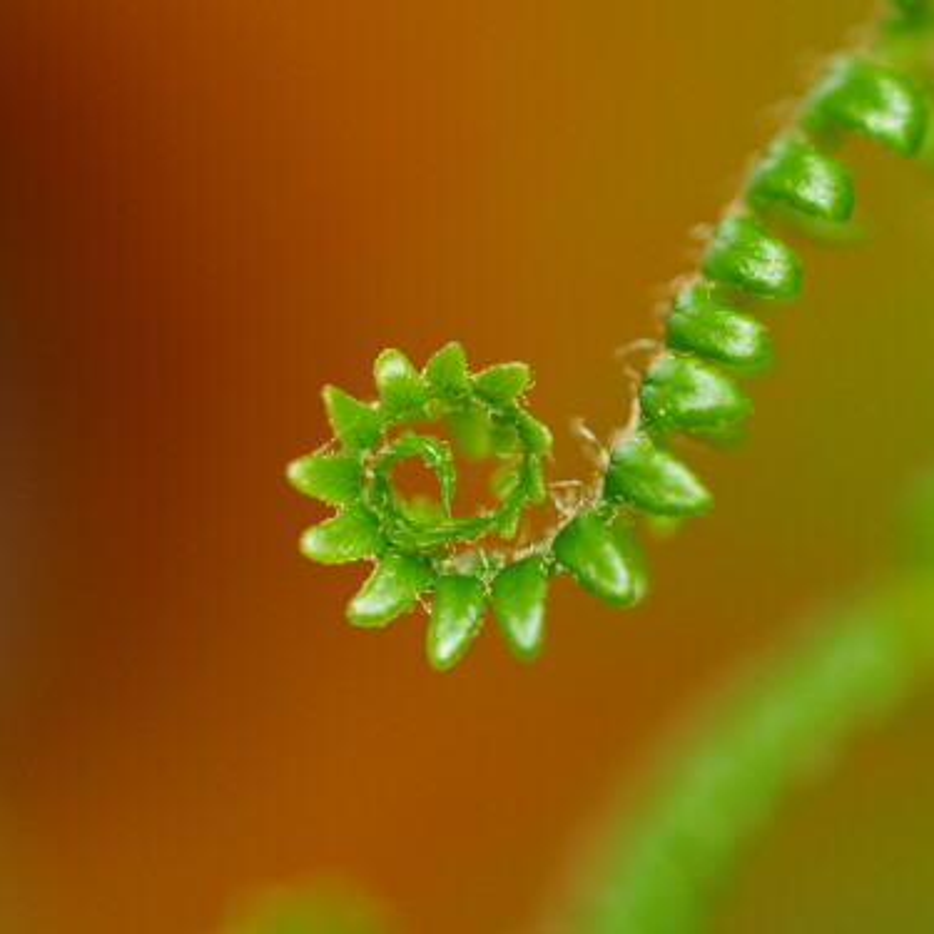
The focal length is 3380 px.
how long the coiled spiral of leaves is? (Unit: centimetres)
4 centimetres.
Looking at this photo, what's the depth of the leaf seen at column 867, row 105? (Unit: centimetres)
18 centimetres.
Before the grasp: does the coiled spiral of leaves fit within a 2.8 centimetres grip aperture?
Yes.
